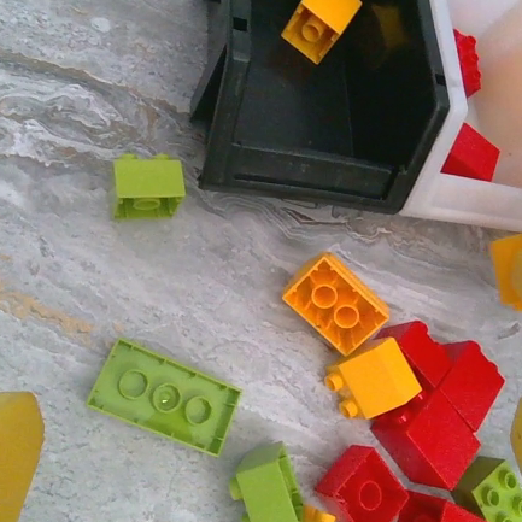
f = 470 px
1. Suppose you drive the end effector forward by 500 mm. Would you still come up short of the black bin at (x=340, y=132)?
No
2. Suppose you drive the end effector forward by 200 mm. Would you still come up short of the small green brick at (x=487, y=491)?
No
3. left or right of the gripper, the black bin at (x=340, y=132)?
Right
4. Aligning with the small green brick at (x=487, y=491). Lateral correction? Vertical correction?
Right 117 mm, down 162 mm
